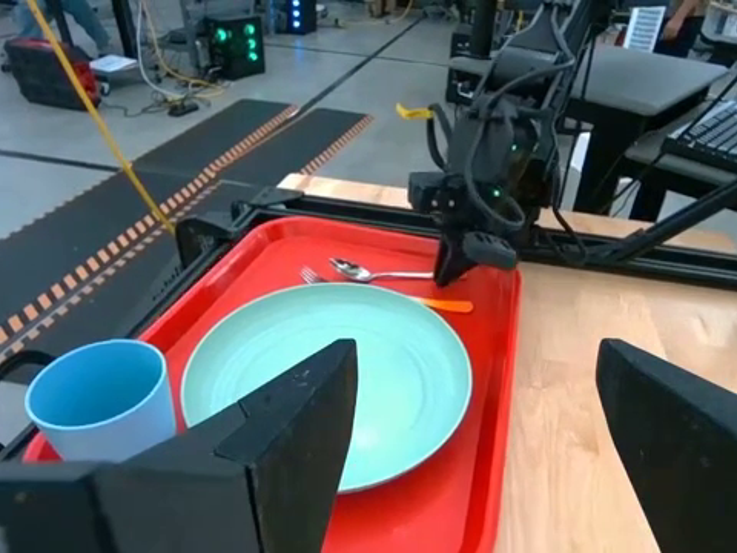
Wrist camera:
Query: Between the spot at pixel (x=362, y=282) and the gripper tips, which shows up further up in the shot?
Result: the spot at pixel (x=362, y=282)
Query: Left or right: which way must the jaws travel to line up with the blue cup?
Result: left
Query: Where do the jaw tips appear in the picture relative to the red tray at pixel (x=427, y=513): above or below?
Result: above
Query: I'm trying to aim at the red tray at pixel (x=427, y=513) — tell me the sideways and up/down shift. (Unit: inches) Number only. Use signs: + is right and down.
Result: (-0.6, 9.2)
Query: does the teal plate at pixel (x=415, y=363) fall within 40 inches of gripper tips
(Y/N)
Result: Y
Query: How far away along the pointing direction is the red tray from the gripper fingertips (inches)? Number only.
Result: 7.6
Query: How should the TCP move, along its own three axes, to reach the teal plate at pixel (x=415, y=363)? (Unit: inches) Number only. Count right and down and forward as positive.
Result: (-1.2, 7.4, 13.3)
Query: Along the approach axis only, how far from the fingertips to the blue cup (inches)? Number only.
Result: 8.0
